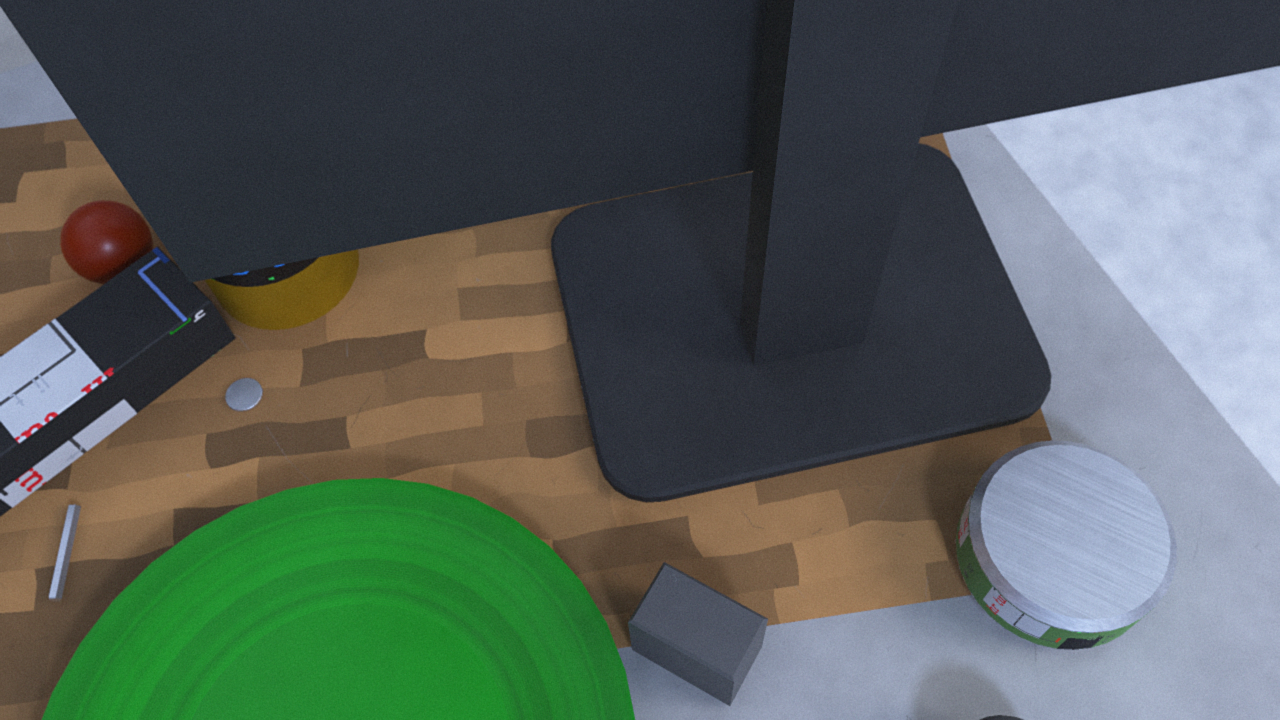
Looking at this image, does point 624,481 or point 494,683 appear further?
point 624,481

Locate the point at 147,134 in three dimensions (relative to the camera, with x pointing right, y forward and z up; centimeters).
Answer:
(-16.0, 37.0, 7.3)

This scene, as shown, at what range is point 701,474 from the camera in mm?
519

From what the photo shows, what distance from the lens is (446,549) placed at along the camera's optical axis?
1.642 feet

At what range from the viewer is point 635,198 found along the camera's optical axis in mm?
597

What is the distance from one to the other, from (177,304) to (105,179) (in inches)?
5.32

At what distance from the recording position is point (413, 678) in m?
0.483

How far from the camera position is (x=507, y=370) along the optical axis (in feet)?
1.838

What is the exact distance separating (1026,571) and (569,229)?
27.7 centimetres

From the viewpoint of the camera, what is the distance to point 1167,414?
53.7 centimetres

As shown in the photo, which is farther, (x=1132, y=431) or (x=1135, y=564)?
(x=1132, y=431)

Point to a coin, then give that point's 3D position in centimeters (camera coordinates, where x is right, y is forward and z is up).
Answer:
[244,394], at (-19.3, 55.6, -1.7)

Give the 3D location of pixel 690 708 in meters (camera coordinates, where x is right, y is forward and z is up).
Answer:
(0.021, 0.478, -0.146)

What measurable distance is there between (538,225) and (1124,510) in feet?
1.037

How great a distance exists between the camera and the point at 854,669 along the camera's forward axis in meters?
0.484

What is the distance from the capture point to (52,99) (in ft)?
2.162

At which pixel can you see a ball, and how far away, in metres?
(104, 239), 0.560 metres

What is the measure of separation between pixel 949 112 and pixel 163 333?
14.44 inches

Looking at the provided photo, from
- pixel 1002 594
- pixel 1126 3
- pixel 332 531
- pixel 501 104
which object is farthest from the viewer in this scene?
pixel 332 531
